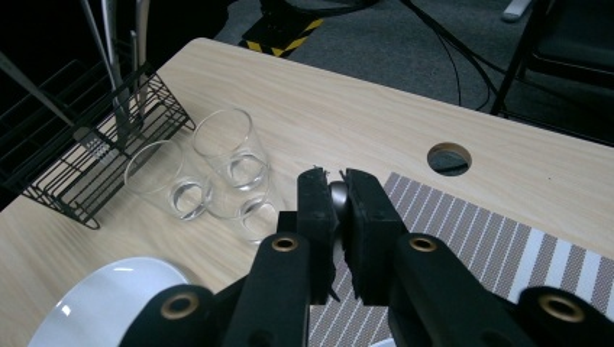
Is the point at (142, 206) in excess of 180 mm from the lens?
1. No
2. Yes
2.
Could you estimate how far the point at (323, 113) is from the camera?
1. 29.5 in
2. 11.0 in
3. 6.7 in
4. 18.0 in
4.
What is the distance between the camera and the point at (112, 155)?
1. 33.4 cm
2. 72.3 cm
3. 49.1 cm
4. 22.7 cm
3.
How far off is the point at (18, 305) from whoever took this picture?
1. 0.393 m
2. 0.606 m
1.
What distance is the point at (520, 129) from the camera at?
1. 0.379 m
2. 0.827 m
1.
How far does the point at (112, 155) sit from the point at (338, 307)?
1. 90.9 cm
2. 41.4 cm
2.
